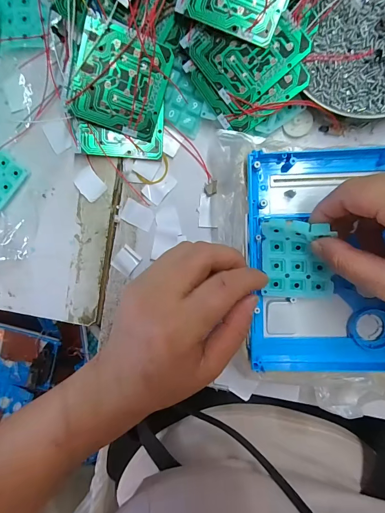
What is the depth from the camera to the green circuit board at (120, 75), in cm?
24.7
